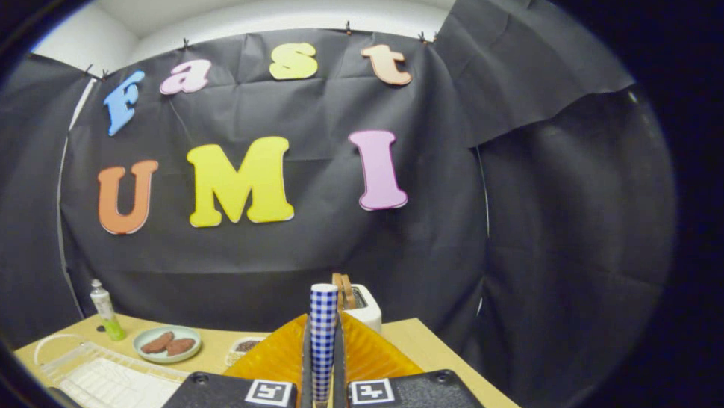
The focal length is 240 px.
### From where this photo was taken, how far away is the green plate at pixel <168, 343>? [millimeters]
Approximately 368 millimeters.

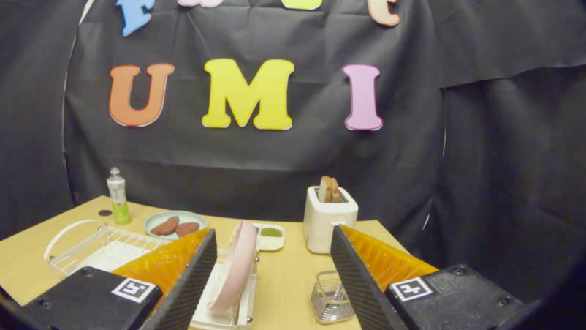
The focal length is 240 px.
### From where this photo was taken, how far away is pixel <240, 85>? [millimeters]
Approximately 820 millimeters.

